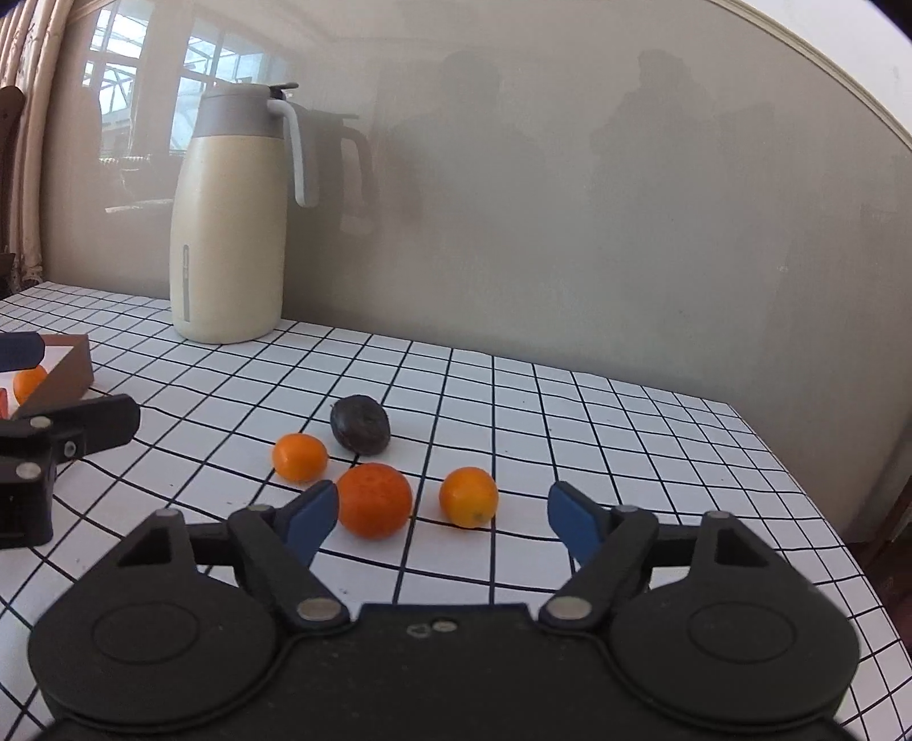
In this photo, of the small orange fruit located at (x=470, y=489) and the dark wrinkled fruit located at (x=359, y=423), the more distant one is the dark wrinkled fruit.
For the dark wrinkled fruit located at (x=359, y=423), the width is 40 millimeters.
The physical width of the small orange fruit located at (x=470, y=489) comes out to 33 millimeters.
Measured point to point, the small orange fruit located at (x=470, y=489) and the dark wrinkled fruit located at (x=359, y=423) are 91 millimeters apart.
